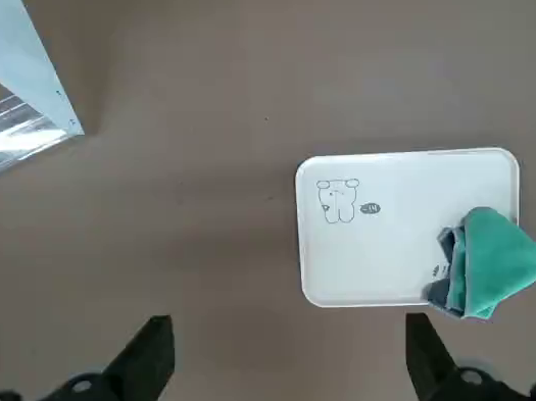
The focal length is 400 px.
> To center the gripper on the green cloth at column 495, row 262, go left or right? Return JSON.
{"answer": "right"}
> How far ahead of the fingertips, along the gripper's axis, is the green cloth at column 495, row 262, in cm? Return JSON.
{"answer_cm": 35.3}
